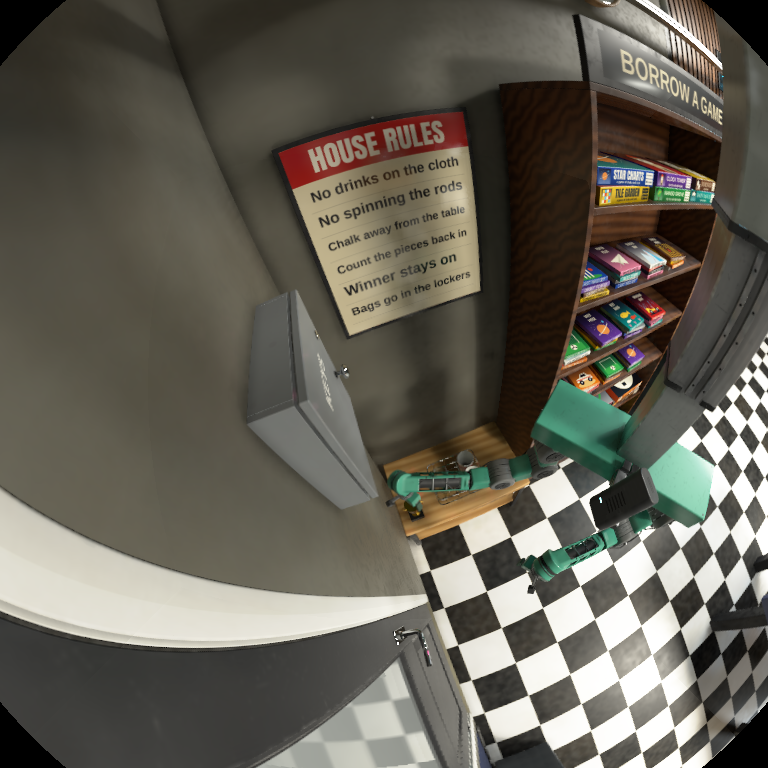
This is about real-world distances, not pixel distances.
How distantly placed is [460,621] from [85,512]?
6.100 ft

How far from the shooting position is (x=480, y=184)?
707 millimetres

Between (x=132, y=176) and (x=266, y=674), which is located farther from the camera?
(x=132, y=176)

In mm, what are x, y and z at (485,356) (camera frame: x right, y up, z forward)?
(441, 120, 1252)

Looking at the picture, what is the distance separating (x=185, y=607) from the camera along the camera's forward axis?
0.427 ft

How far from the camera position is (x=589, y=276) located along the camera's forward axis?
0.698 m

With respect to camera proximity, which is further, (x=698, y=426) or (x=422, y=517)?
(x=698, y=426)

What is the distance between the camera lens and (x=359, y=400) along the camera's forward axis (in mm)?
1225

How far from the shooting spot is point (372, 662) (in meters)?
0.381

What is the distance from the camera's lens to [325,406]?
0.439 meters

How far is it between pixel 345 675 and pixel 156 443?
399mm

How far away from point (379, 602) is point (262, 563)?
459mm

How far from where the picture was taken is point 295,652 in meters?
0.227

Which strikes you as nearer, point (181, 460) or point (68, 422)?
point (68, 422)

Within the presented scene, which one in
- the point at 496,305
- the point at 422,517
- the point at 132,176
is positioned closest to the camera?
the point at 132,176

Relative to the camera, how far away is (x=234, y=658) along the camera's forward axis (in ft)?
0.493

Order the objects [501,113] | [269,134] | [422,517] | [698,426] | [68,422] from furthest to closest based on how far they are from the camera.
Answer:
1. [698,426]
2. [422,517]
3. [501,113]
4. [269,134]
5. [68,422]

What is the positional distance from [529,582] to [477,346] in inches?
55.09

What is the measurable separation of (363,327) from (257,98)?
0.740 m

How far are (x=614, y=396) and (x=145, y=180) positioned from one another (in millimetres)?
2036

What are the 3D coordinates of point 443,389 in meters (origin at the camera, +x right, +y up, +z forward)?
(0.267, -0.025, 1.331)

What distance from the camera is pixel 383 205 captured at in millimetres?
684

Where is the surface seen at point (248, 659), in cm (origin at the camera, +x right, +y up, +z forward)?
(-11.7, -23.9, 16.3)
